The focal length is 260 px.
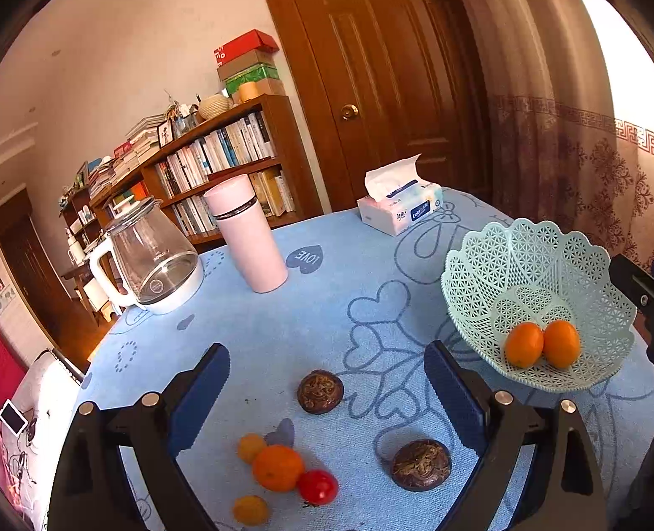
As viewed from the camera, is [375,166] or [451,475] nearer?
[451,475]

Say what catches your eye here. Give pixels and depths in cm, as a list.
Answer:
- blue heart-printed tablecloth (329, 310): 30.2 cm
- red cherry tomato (317, 486): 12.7 cm

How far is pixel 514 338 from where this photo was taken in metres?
0.168

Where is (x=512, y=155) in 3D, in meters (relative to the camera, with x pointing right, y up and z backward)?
(0.630, 0.380, -0.656)

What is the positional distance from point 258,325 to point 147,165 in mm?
1288

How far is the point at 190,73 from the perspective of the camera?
904 millimetres

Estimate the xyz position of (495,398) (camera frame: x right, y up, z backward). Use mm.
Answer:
(55, -43, -63)

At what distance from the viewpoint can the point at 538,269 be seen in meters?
0.232

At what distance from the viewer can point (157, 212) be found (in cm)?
37.4

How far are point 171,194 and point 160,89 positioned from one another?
0.655 meters

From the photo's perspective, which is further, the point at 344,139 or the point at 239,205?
the point at 344,139

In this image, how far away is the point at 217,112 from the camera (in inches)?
34.39

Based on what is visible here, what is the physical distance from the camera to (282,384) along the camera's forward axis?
23.3cm

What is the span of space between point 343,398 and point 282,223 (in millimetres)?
971

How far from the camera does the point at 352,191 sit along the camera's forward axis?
47.02 inches

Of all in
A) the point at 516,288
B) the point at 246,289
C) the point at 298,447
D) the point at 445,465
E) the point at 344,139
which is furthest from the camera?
the point at 344,139

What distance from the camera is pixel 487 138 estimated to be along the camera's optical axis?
0.887 m

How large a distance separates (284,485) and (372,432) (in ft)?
0.267
